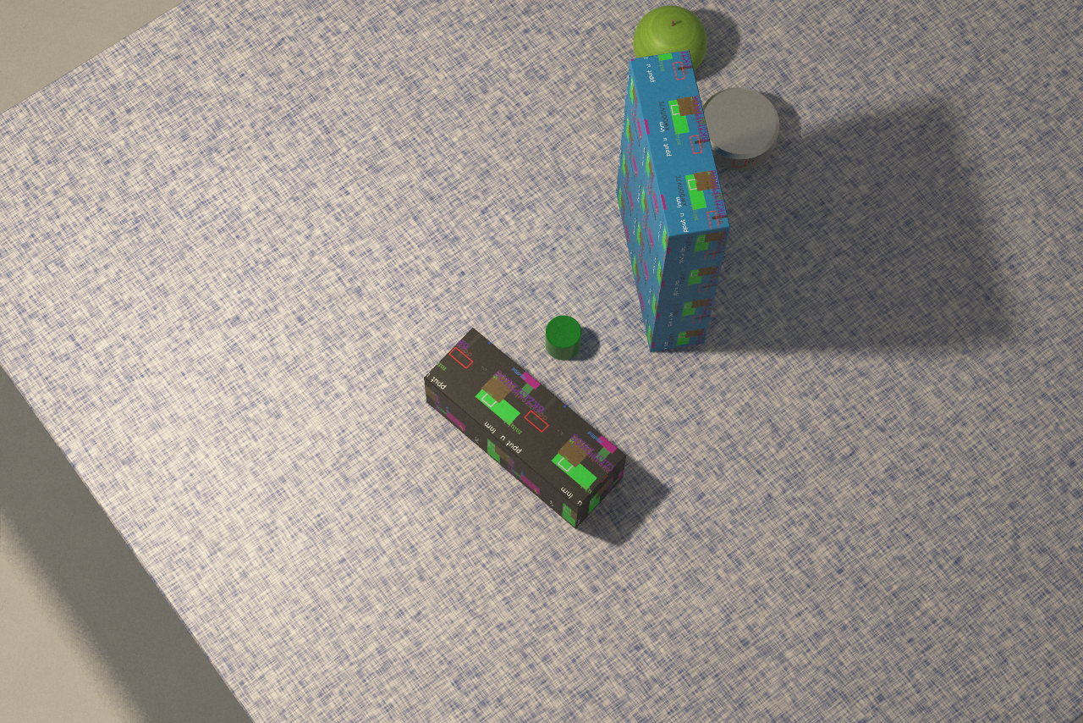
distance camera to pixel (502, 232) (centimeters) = 227
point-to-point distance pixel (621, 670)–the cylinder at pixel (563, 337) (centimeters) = 34
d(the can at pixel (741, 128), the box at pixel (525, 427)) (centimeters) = 42
